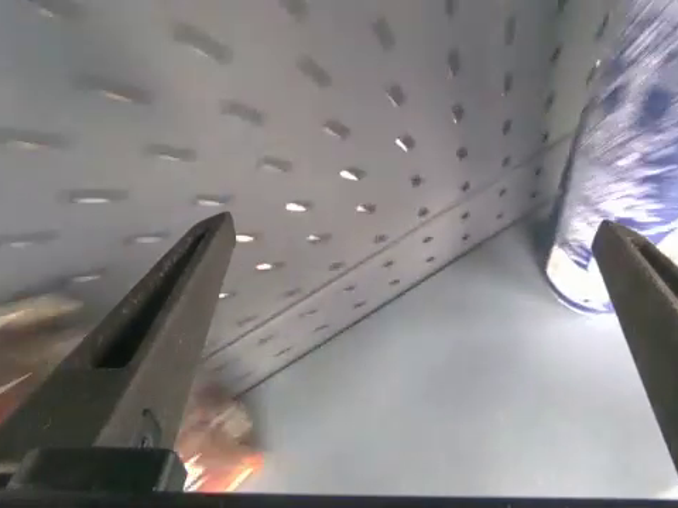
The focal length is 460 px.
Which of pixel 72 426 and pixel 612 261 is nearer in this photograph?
pixel 72 426

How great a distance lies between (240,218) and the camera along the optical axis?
0.584 ft

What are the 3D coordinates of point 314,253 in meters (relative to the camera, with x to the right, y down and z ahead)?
(-0.011, -0.001, 0.213)

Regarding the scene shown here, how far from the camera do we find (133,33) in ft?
0.382

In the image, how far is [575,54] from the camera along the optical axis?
19.4 cm

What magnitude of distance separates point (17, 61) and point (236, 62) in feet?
0.165

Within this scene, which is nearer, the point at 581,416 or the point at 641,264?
the point at 641,264

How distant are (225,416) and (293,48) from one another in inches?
7.06

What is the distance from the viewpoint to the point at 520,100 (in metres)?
0.201

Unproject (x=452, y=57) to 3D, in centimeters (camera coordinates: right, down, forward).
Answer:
(4.1, -7.1, 16.5)

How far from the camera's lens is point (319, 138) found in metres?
0.166

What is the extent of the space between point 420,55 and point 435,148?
0.049 m

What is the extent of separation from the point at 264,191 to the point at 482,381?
0.514 ft

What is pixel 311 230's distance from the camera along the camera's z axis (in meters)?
0.201

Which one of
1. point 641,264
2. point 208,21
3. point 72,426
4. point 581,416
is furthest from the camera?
point 581,416

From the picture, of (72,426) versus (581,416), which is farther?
(581,416)

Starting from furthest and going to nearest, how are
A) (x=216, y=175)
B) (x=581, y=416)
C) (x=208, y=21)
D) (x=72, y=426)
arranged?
(x=581, y=416)
(x=216, y=175)
(x=208, y=21)
(x=72, y=426)

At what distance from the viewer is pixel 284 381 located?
27.4 cm

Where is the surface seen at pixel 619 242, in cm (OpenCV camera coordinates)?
(6.8, -0.3, 10.7)

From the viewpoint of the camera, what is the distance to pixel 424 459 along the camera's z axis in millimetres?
233

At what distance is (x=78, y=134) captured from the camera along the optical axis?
0.423 ft

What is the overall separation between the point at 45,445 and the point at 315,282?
16.6 cm

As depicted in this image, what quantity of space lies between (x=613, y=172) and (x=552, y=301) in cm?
12.1
